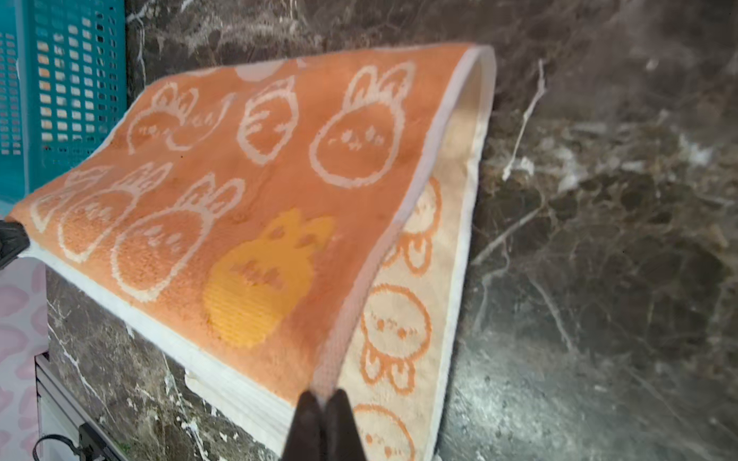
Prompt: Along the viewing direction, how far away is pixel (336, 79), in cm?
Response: Estimated at 17.4cm.

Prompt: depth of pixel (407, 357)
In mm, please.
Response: It's roughly 232mm from the lens.

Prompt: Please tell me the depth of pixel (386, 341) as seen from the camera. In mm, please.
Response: Pixel (386, 341) sits about 237mm away.

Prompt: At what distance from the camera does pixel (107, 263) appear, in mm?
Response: Pixel (107, 263) sits about 148mm away.

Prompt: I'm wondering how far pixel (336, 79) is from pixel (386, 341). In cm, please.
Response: roughly 15.3cm

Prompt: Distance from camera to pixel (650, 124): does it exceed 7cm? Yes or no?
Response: yes

